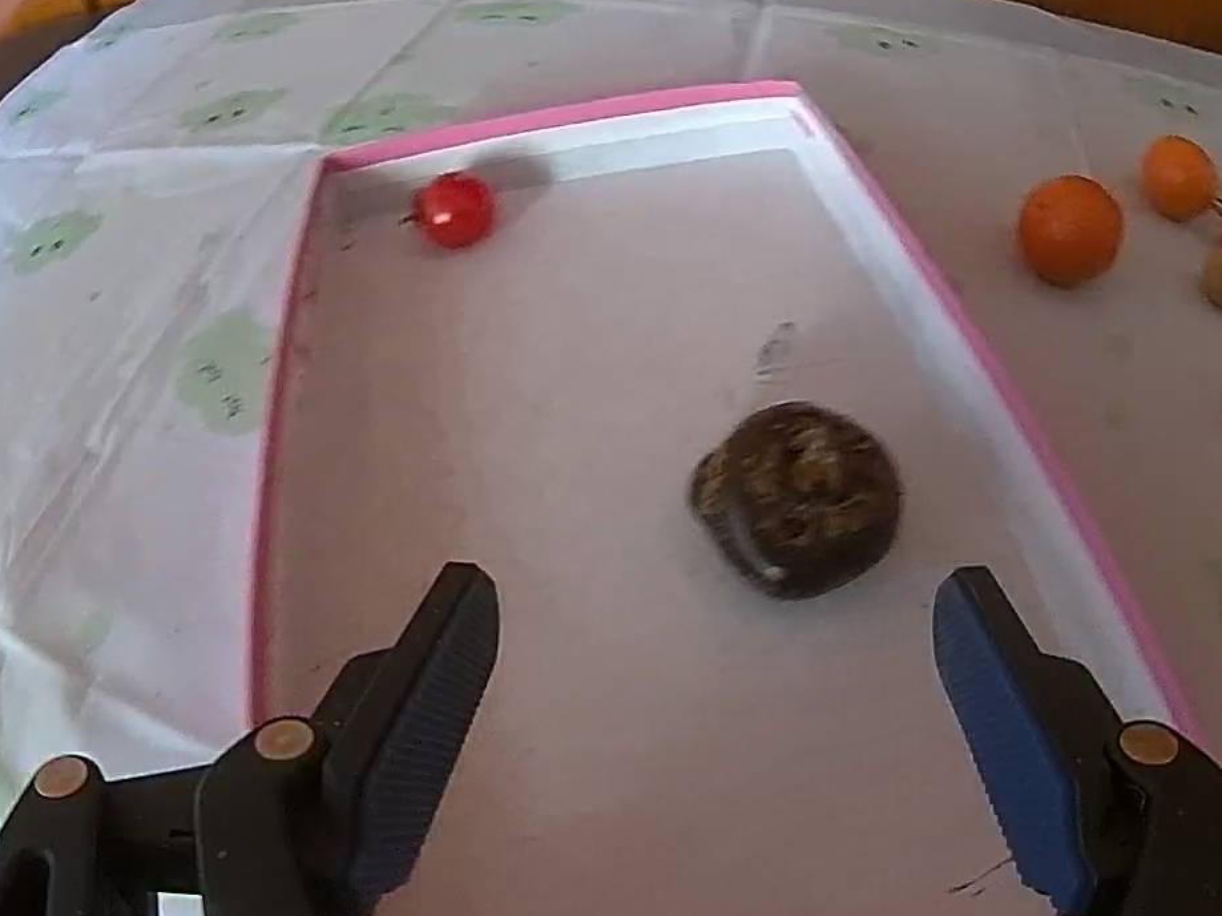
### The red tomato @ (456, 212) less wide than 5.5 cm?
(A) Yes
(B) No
A

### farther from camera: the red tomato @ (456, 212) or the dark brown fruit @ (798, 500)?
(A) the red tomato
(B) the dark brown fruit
A

